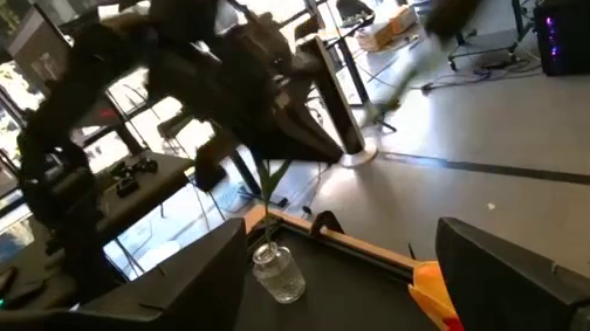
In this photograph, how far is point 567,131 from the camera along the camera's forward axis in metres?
2.002

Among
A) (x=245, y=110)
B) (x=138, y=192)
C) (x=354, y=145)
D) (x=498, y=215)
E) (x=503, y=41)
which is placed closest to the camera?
(x=245, y=110)

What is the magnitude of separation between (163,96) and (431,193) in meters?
1.946

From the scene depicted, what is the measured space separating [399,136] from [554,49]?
1.156m

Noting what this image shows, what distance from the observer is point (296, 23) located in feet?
14.346

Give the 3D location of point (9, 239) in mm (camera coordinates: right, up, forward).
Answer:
(-2036, -528, 2800)

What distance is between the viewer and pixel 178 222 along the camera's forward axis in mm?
3135

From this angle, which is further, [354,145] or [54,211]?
[354,145]

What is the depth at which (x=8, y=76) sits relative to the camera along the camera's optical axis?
9.918 feet

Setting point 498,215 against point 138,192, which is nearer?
point 138,192

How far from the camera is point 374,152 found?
272.9 cm

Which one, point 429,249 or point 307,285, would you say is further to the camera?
point 429,249

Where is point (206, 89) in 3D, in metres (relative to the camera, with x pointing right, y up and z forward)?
(-0.082, 0.071, 0.360)

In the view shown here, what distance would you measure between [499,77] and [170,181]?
8.840 feet

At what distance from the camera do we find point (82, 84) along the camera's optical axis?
0.407 meters

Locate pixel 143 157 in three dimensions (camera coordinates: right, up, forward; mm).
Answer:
(-521, 28, 1338)

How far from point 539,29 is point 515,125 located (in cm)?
72.9

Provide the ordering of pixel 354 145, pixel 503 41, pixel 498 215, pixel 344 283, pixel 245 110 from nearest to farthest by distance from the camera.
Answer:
pixel 245 110 < pixel 344 283 < pixel 498 215 < pixel 354 145 < pixel 503 41

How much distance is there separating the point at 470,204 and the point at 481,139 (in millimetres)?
596

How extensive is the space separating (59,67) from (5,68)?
2531 mm

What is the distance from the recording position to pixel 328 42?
282.5 cm

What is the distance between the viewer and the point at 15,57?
4.030ft

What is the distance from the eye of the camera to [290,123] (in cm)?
35.3
